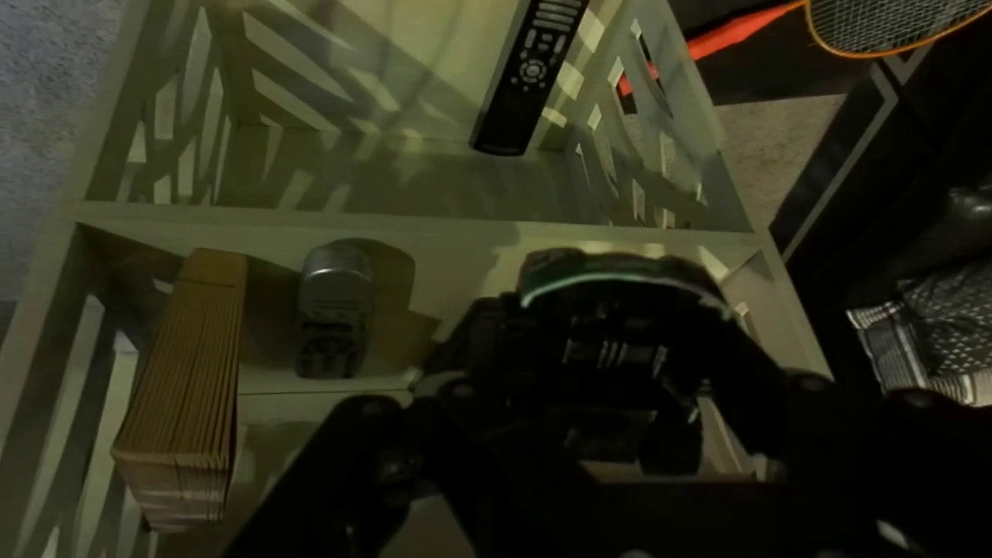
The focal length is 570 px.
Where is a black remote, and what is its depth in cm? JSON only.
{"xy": [535, 74], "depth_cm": 59.0}
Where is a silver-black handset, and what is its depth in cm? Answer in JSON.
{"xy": [335, 310], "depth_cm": 32.2}
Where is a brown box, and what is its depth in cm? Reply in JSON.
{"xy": [182, 387], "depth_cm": 25.9}
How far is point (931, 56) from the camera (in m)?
1.086
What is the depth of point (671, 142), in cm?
46.6
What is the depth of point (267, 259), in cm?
31.0
